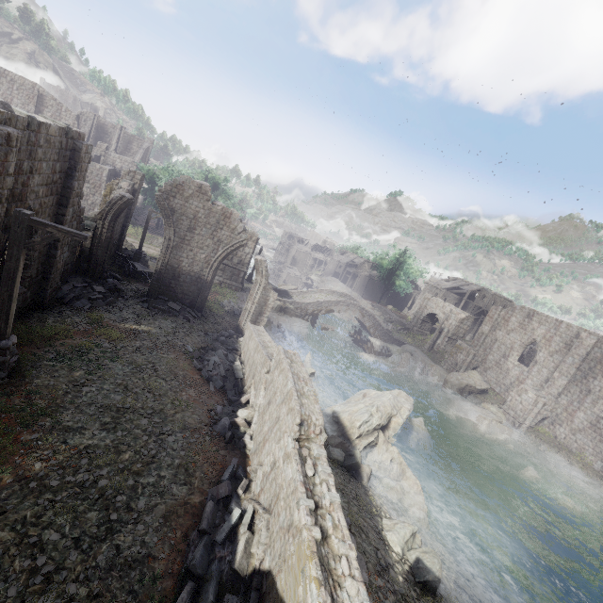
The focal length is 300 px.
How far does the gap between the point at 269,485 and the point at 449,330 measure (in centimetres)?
4012

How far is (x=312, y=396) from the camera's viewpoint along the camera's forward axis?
869 cm

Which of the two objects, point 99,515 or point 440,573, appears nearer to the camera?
point 99,515

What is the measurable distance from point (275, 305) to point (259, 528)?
25779mm

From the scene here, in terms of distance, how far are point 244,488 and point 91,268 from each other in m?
15.1

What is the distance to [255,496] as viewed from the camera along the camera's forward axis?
7305mm

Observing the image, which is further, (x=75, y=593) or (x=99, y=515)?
(x=99, y=515)

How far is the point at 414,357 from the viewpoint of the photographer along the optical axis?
126ft

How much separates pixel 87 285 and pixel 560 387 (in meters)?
37.8

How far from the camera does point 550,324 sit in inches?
1195

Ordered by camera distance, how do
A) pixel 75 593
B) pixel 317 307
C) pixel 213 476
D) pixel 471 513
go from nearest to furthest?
1. pixel 75 593
2. pixel 213 476
3. pixel 471 513
4. pixel 317 307

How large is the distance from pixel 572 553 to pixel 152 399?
22820 millimetres

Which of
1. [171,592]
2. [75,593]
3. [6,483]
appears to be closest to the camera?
[75,593]

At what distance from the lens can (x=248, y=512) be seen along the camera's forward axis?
269 inches

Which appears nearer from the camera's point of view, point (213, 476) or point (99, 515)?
point (99, 515)

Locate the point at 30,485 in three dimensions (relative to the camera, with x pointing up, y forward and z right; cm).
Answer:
(-376, 616, -553)

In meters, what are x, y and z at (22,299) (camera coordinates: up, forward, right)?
(0.09, 11.29, -10.46)

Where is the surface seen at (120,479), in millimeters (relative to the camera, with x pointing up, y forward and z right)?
(-3995, 6781, -4079)

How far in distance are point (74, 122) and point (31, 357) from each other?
53.5 m

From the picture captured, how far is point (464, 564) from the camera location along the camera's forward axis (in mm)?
12203

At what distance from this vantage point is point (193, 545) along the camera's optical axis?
6.17 meters

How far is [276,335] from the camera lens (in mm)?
26609

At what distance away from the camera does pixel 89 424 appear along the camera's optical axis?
26.6 ft
